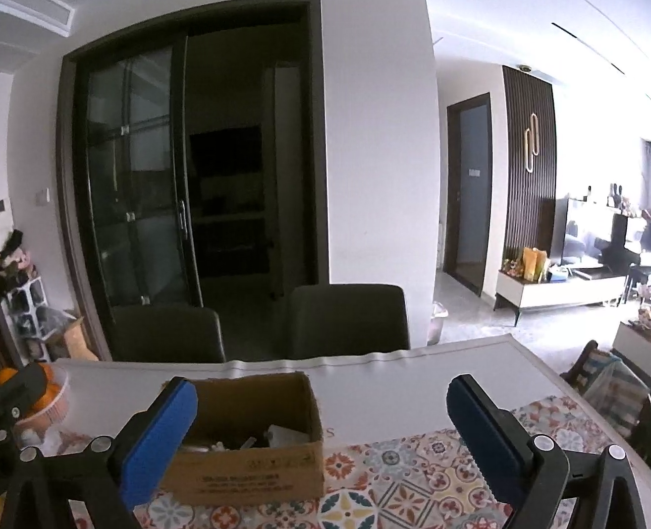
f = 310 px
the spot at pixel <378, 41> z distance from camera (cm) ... 124.6
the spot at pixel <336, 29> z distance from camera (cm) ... 120.7
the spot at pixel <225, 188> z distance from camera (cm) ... 287.5
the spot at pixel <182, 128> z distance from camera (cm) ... 136.0
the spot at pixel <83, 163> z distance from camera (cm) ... 131.1
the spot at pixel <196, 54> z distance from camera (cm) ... 147.9
